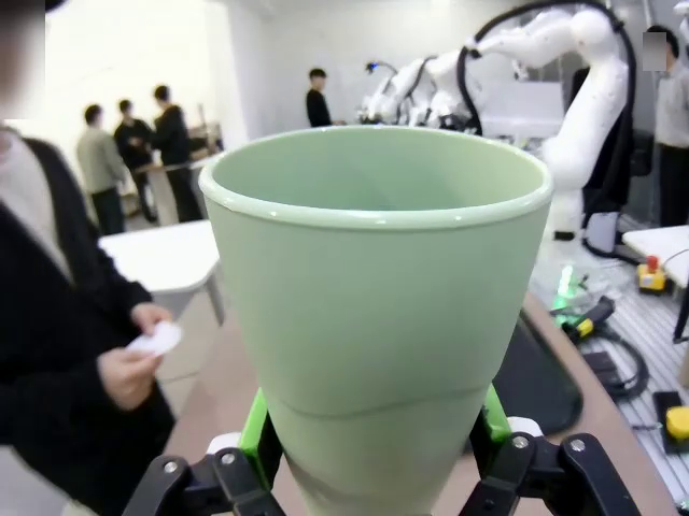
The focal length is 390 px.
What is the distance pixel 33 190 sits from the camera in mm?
467

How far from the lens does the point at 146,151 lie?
3597 mm

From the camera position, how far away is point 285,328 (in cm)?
7.1

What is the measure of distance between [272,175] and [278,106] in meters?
4.930

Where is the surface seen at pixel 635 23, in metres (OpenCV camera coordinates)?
(2.572, -2.124, 2.253)

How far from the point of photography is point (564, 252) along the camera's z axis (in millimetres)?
872

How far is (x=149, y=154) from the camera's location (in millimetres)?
3621

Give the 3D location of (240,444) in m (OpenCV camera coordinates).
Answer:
(-0.030, 0.053, 0.103)

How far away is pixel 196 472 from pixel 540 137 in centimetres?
241.2

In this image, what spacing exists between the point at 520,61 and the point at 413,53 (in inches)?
158.67

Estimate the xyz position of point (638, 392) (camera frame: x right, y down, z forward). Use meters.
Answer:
(0.562, 0.246, 0.567)

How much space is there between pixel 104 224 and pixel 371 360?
392.2 centimetres

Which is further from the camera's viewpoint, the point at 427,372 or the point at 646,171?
the point at 646,171

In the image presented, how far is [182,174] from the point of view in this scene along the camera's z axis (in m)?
3.388

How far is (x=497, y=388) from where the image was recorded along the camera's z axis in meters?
0.487

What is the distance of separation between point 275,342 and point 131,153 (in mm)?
4293

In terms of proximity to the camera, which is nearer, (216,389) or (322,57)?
(216,389)

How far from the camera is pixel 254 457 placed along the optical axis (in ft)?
0.333

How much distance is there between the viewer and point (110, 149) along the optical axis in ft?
10.550

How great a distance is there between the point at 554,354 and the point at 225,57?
374.9 cm

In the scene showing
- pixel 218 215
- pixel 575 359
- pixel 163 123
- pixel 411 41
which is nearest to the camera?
pixel 218 215

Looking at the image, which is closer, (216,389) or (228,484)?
(228,484)

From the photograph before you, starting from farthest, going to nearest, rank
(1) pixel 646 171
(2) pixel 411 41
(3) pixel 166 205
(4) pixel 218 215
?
(2) pixel 411 41
(3) pixel 166 205
(1) pixel 646 171
(4) pixel 218 215
